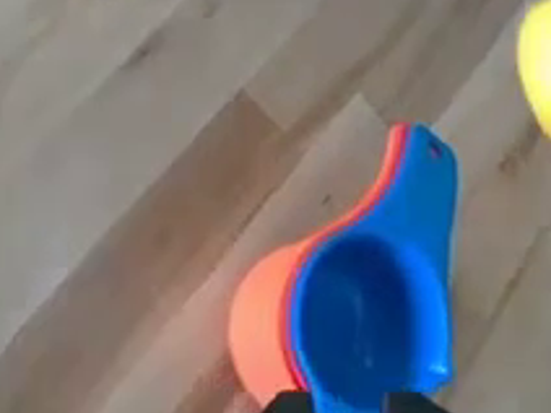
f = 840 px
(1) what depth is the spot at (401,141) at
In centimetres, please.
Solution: 37.2 cm.
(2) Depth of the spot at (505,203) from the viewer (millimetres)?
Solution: 467 mm.
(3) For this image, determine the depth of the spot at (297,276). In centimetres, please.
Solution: 32.2 cm.
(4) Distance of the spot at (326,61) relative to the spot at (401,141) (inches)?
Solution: 2.9 in.
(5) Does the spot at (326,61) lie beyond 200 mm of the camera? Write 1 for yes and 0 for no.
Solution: 1
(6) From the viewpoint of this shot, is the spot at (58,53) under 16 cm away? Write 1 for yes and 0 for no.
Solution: 0
